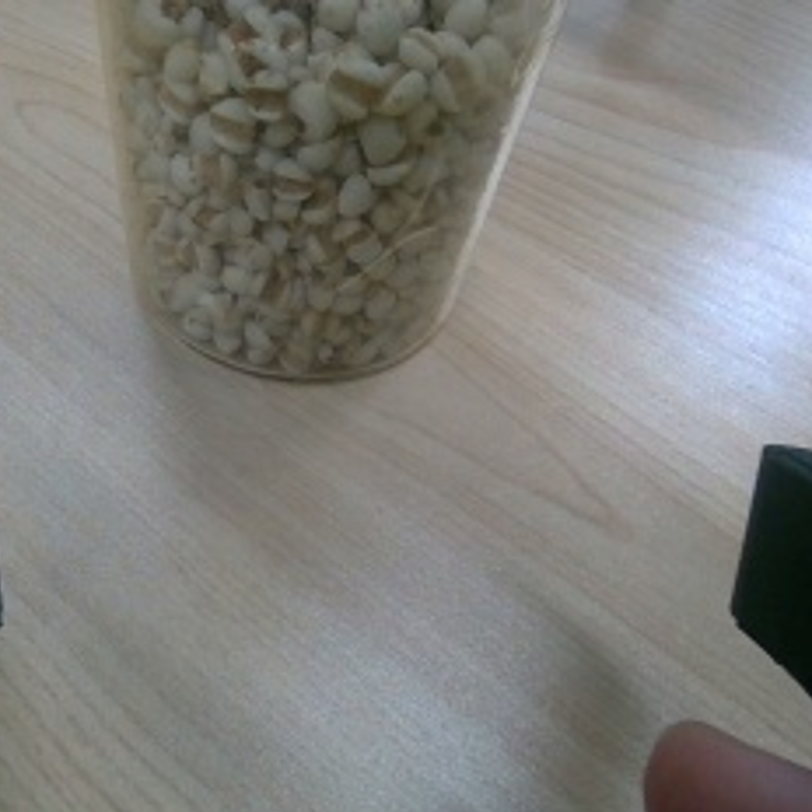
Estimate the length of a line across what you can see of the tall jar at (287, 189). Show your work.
Actual size ≈ 6.1 cm
Edges: (124, 189), (491, 189)
Size in the image = 491 - 124 = 367 px
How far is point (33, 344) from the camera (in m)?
0.148
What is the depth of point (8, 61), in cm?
19.7
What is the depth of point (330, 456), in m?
0.139
